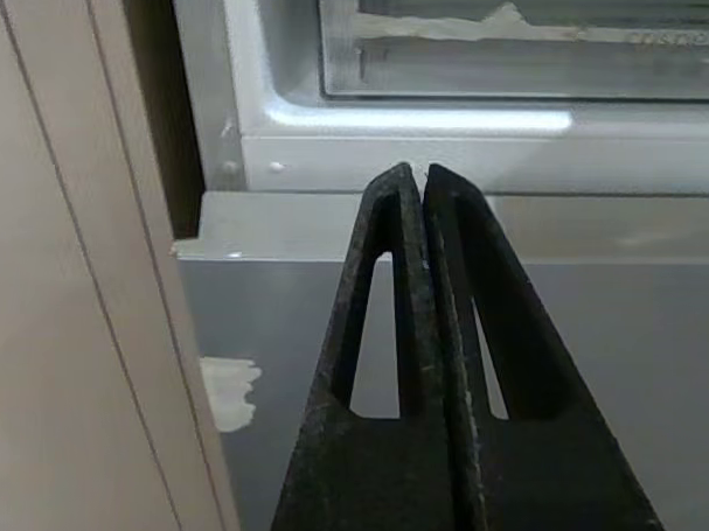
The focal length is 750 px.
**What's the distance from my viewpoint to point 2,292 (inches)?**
23 inches.

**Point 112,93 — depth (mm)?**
455 millimeters.

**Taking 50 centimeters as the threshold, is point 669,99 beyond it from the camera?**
No.

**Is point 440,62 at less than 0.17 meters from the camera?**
No.

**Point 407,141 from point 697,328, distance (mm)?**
208 millimeters.

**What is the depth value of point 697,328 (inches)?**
18 inches.

